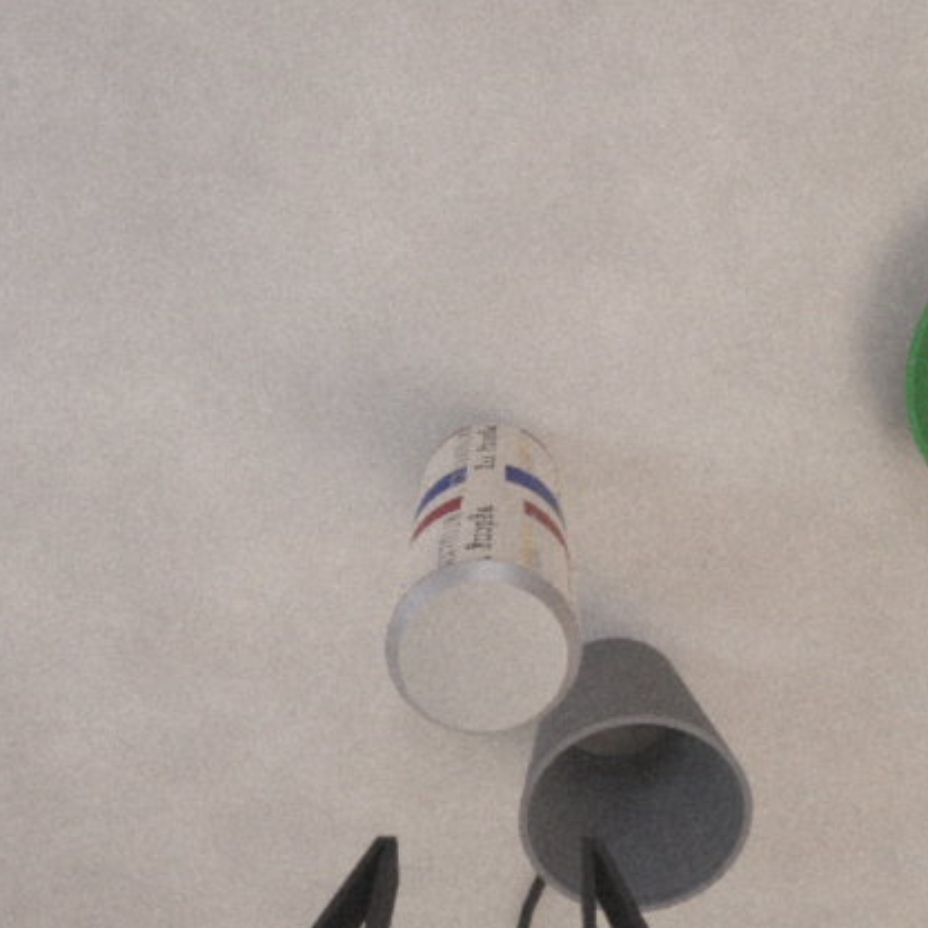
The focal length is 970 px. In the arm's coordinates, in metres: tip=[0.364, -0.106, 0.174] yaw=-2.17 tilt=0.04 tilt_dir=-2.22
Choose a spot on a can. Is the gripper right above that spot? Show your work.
Can: at (486, 588)
Spot straight below the gripper: (496, 603)
Gap right in the picture ≈ -0.003 m
Gap up in the picture ≈ 0.004 m
Picture right, in the arm's axes = (cos(yaw), sin(yaw)) = (cos(-2.17), sin(-2.17)) = (-0.564, -0.826)
Picture up, in the arm's axes = (-sin(yaw), cos(yaw)) = (0.826, -0.564)
Move = gap right * picture right + gap up * picture up = -0.003 * (-0.564, -0.826) + 0.004 * (0.826, -0.564) = (0.005, 0.000) m
New position = tip + move = (0.364, -0.106) + (0.005, 0.000) = (0.369, -0.106) m
Length of the move = sqrt(0.005^2 + 0.000^2) = 0.005 m
Lined up (within 0.02 m)? 0.005 < 0.02, so yes
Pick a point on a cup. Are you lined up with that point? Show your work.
Cup: at (633, 782)
Spot straight below the gripper: (496, 603)
Gap right in the picture ≈ 0.054 m
Gap up in the picture ≈ -0.143 m
Picture right, in the arm's axes = (cos(yaw), sin(yaw)) = (cos(-2.17), sin(-2.17)) = (-0.564, -0.826)
Picture up, in the arm's axes = (-sin(yaw), cos(yaw)) = (0.826, -0.564)
Move = gap right * picture right + gap up * picture up = 0.054 * (-0.564, -0.826) + (-0.143) * (0.826, -0.564) = (-0.149, 0.036) m
New position = tip + move = (0.364, -0.106) + (-0.149, 0.036) = (0.215, -0.070) m
Length of the move = sqrt((-0.149)^2 + 0.036^2) = 0.153 m
Lined up (within 0.02 m)? 0.153 >= 0.02, so no
